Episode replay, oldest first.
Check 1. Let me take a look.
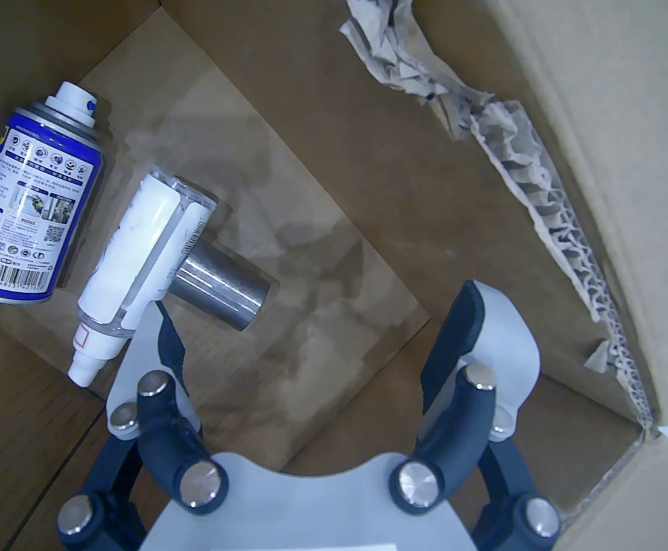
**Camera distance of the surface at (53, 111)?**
5.0 in

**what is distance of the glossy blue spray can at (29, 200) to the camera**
5.0 in

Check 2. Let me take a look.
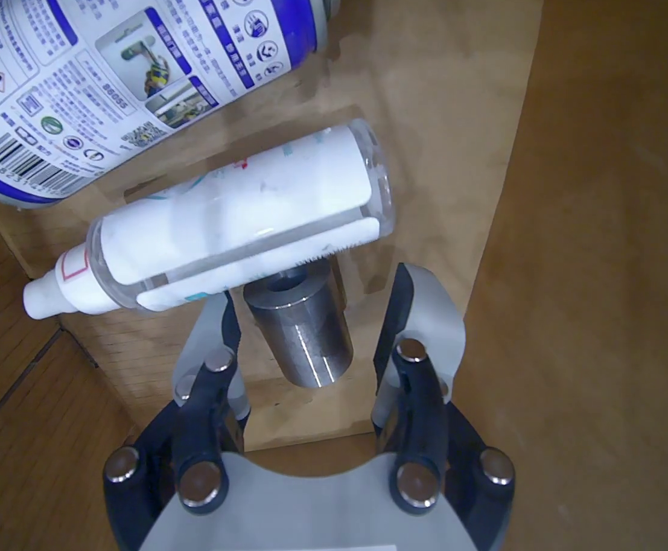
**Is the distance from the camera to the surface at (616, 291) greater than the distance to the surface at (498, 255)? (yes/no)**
no

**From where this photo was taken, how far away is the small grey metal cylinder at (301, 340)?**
4.6 in

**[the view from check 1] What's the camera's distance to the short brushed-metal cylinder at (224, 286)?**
6.8 in

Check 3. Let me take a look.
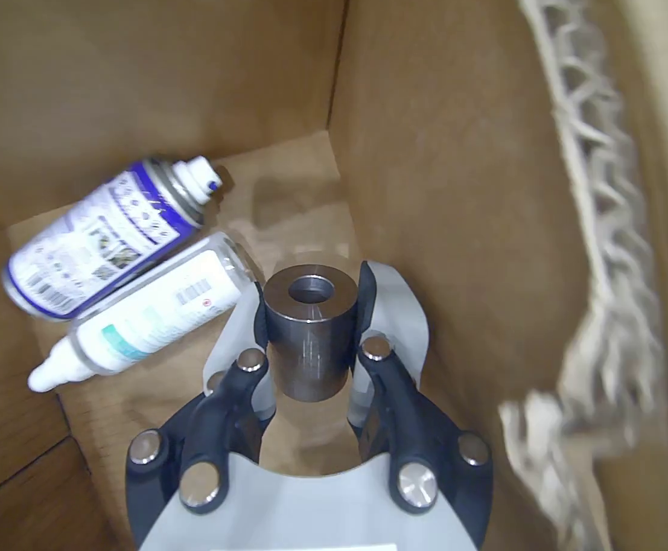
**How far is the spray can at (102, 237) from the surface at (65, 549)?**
7.6 in

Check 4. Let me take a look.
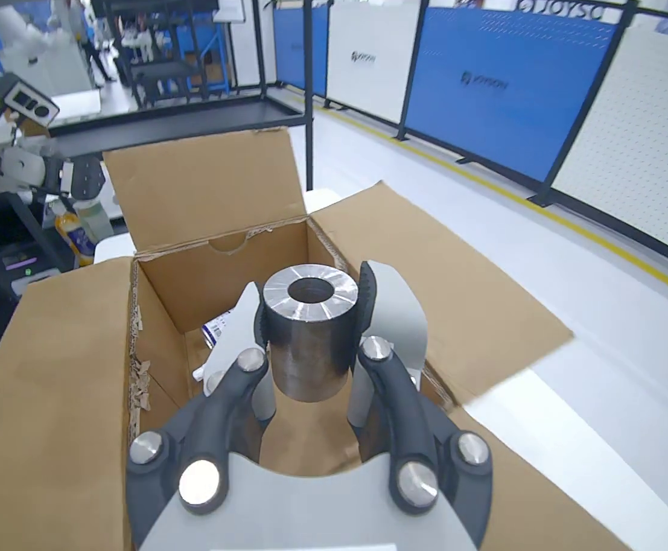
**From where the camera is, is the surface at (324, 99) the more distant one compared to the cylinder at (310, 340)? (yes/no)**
yes

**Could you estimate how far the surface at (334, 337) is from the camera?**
4.1 in

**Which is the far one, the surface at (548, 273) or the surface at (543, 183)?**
the surface at (543, 183)

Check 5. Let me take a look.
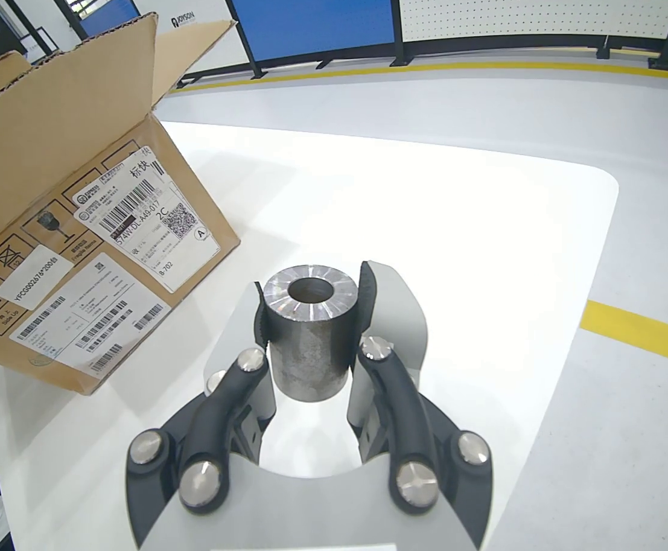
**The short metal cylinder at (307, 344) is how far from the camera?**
4.2 in

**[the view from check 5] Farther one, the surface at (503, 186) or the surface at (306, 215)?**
the surface at (306, 215)

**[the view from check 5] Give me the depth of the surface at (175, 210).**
10.9 in

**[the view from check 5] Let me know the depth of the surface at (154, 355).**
11.4 in

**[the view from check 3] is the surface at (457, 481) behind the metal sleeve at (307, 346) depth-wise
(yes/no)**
no

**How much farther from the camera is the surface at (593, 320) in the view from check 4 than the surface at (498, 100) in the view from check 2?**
46.7 in

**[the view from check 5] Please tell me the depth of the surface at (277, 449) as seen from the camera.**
8.1 in

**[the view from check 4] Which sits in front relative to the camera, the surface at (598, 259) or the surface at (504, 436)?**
the surface at (504, 436)

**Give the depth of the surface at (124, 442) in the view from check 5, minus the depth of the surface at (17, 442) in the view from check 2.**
5.2 in

